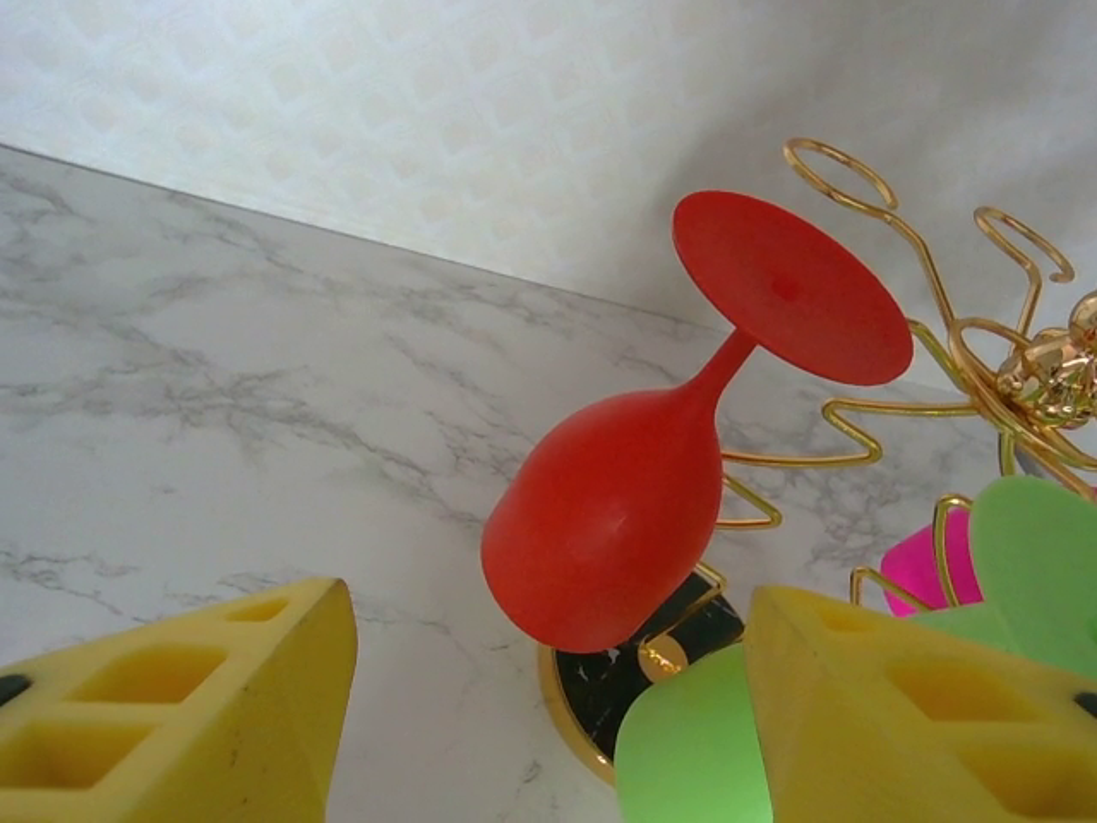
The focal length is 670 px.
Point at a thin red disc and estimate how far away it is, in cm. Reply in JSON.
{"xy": [775, 275], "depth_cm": 18.9}
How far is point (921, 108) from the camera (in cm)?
53.5
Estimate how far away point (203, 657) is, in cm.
7.0
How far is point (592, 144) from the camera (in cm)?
54.2
